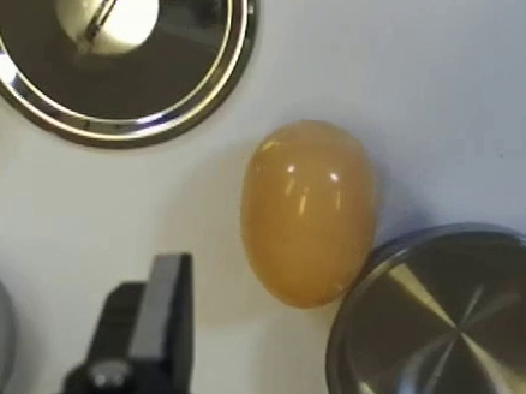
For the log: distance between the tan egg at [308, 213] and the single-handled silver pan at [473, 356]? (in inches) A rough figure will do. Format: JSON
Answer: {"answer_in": 3}
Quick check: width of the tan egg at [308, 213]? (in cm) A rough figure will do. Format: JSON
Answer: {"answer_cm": 4}
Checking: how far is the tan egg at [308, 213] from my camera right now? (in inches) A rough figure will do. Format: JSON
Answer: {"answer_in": 11}
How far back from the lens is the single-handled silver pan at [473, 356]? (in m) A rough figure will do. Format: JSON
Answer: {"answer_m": 0.30}
